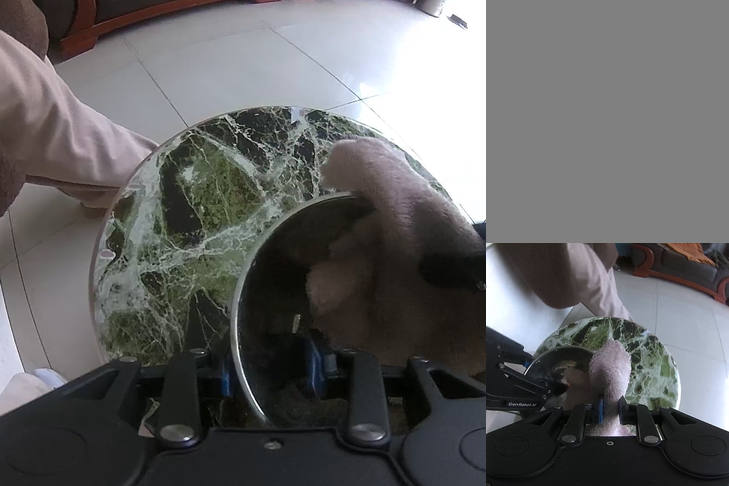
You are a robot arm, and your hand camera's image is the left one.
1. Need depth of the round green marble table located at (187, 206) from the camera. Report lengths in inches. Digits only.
8.5
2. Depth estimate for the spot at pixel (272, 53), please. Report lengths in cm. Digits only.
109.5
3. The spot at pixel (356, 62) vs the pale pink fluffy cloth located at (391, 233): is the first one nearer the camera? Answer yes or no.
no
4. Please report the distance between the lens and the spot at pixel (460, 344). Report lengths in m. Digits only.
0.122
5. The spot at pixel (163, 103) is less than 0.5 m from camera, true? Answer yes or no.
no
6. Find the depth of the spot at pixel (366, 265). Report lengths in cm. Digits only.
14.8
